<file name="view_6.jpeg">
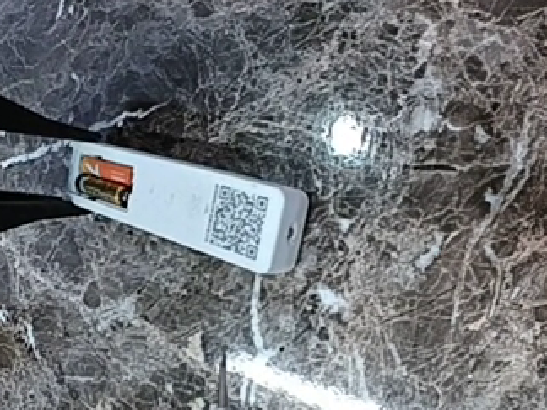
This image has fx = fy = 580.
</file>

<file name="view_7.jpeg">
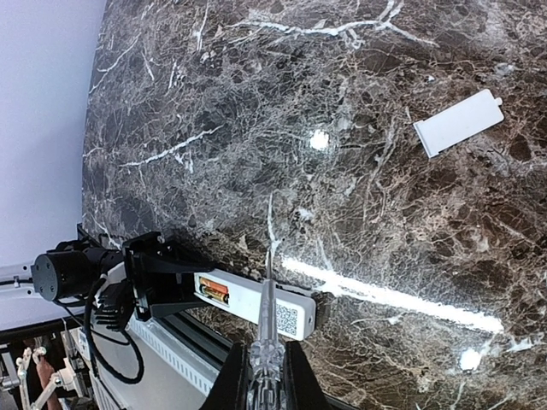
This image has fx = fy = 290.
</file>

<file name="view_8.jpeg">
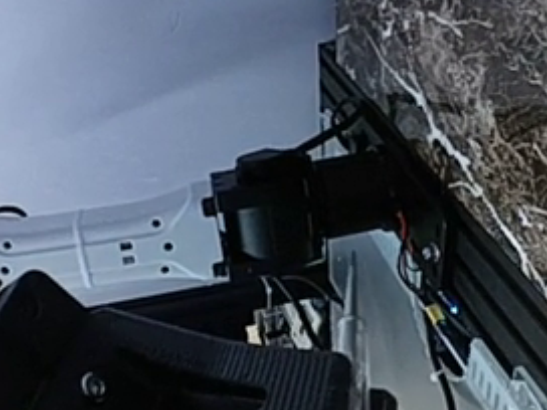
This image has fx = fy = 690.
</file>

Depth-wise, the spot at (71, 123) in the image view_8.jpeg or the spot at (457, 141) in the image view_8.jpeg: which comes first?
When the spot at (71, 123) in the image view_8.jpeg and the spot at (457, 141) in the image view_8.jpeg are compared by distance to the camera, the closer is the spot at (457, 141) in the image view_8.jpeg.
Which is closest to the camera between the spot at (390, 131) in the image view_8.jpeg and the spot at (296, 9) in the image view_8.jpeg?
Between the spot at (390, 131) in the image view_8.jpeg and the spot at (296, 9) in the image view_8.jpeg, the one closer to the camera is the spot at (390, 131) in the image view_8.jpeg.
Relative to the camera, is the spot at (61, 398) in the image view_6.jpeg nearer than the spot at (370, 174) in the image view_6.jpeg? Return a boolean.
False
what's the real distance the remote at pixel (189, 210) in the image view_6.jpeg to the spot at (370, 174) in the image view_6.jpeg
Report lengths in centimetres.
The real-world distance between the remote at pixel (189, 210) in the image view_6.jpeg and the spot at (370, 174) in the image view_6.jpeg is approximately 8.1cm.
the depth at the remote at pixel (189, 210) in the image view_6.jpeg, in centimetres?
The remote at pixel (189, 210) in the image view_6.jpeg has a depth from the camera of 25.3cm.
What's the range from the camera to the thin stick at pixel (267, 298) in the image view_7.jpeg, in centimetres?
The z-distance from the camera to the thin stick at pixel (267, 298) in the image view_7.jpeg is 11.9cm.
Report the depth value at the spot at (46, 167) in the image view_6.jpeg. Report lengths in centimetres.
Seen from the camera, the spot at (46, 167) in the image view_6.jpeg lies at a depth of 35.6cm.
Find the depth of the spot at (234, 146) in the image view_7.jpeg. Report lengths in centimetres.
The distance between the lens and the spot at (234, 146) in the image view_7.jpeg is 29.3cm.
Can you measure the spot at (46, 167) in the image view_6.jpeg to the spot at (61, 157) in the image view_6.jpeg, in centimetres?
The spot at (61, 157) in the image view_6.jpeg lies at a distance from the spot at (46, 167) in the image view_6.jpeg of about 1.9cm.
